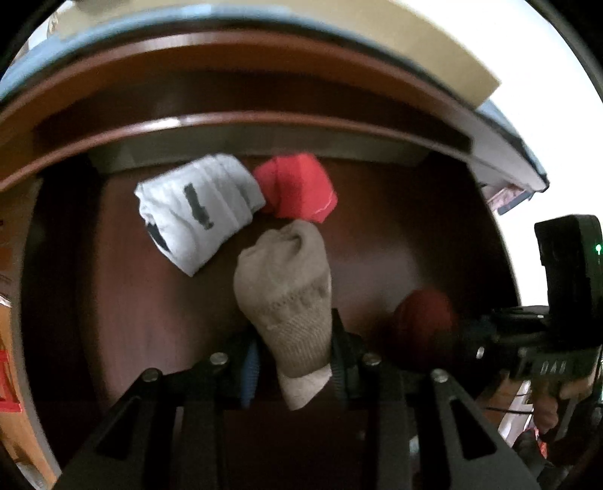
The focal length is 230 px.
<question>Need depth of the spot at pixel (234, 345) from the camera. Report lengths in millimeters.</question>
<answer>86 millimeters</answer>
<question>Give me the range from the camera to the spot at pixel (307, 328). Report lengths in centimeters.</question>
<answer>8.3 centimeters</answer>
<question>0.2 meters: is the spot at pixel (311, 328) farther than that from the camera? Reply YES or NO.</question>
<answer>NO</answer>
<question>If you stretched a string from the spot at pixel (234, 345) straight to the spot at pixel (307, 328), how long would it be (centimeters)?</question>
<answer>3.1 centimeters</answer>
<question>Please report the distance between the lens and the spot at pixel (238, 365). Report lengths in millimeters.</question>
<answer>74 millimeters</answer>
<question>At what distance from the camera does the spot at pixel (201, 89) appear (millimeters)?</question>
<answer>67 millimeters</answer>
